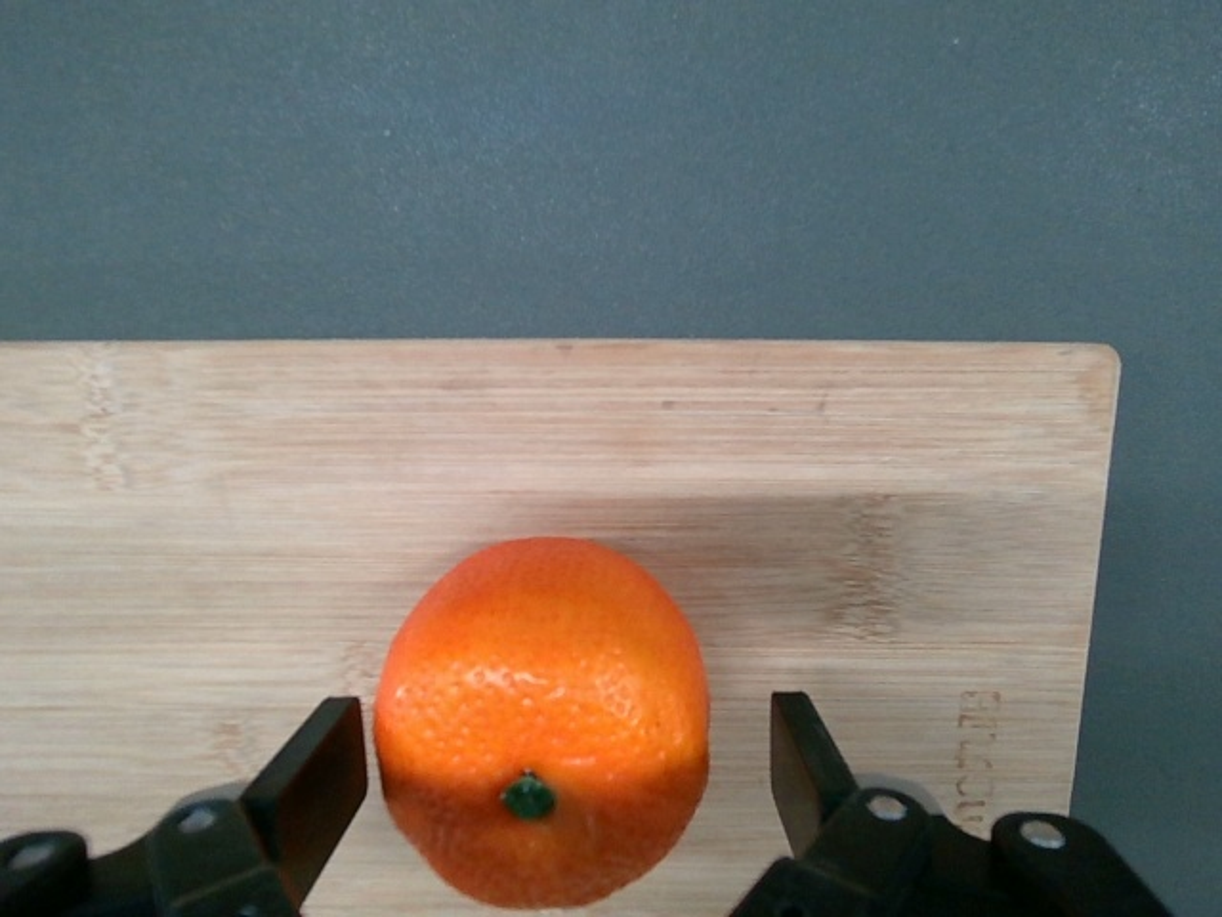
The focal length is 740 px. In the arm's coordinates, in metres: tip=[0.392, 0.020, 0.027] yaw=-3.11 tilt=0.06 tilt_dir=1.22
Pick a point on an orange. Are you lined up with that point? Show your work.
Orange: at (543, 717)
Going straight down, the gripper lands at: (570, 746)
Gap right in the image: about 0.000 m
Gap up in the image: about 0.027 m
Image right, in the arm's axes = (cos(yaw), sin(yaw)) = (cos(-3.11), sin(-3.11)) = (-1.000, -0.032)
Image up, in the arm's axes = (-sin(yaw), cos(yaw)) = (0.032, -1.000)
Move = gap right * image right + gap up * image up = 0.000 * (-1.000, -0.032) + 0.027 * (0.032, -1.000) = (0.001, -0.027) m
Goal = tip + move = (0.392, 0.020) + (0.001, -0.027) = (0.393, -0.007) m
Distance to move = sqrt(0.001^2 + (-0.027)^2) = 0.027 m
Lined up (within 0.02 m)? 0.027 >= 0.02, so no
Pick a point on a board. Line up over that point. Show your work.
Board: at (573, 440)
Going straight down, the gripper lands at: (570, 746)
Gap right in the image: about 0.001 m
Gap up in the image: about 0.066 m
Image right, in the arm's axes = (cos(yaw), sin(yaw)) = (cos(-3.11), sin(-3.11)) = (-1.000, -0.032)
Image up, in the arm's axes = (-sin(yaw), cos(yaw)) = (0.032, -1.000)
Move = gap right * image right + gap up * image up = 0.001 * (-1.000, -0.032) + 0.066 * (0.032, -1.000) = (0.001, -0.066) m
Goal = tip + move = (0.392, 0.020) + (0.001, -0.066) = (0.393, -0.046) m
Distance to move = sqrt(0.001^2 + (-0.066)^2) = 0.066 m
Already lined up (within 0.02 m)? 0.066 >= 0.02, so no
